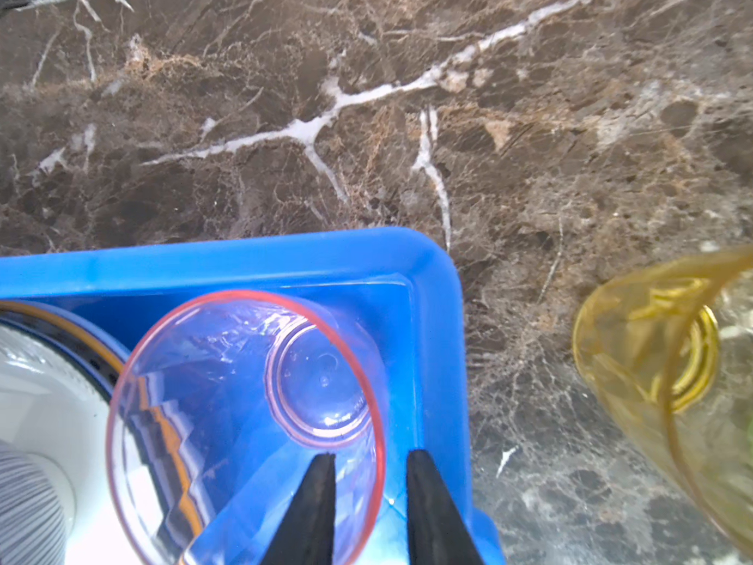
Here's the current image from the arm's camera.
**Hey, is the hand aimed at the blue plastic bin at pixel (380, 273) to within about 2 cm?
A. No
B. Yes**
A. No

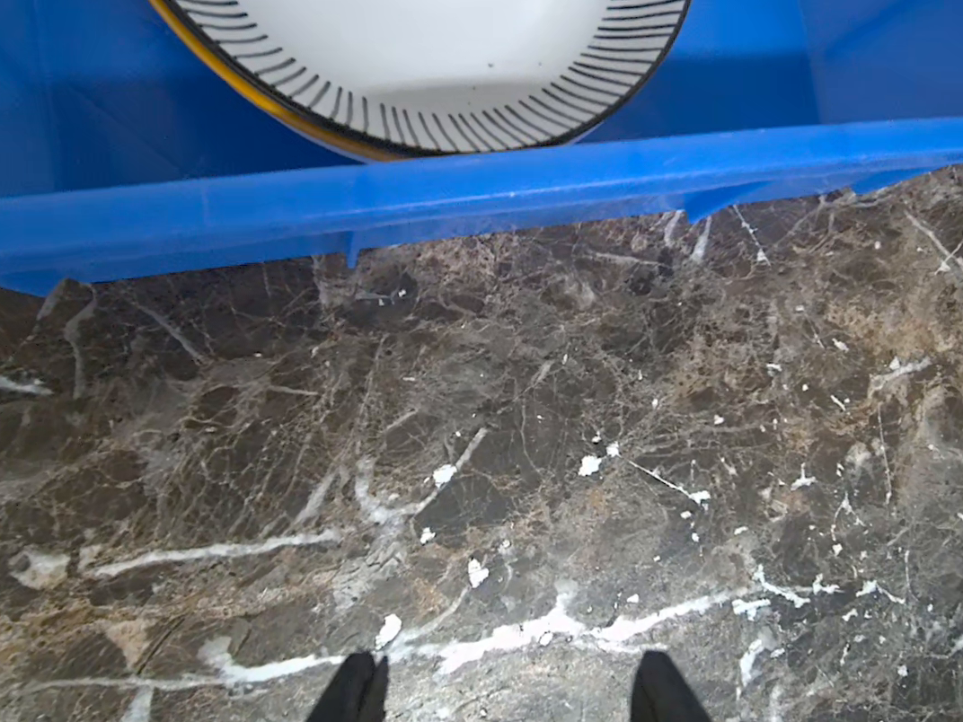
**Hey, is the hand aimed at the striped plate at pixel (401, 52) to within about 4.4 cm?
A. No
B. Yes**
A. No

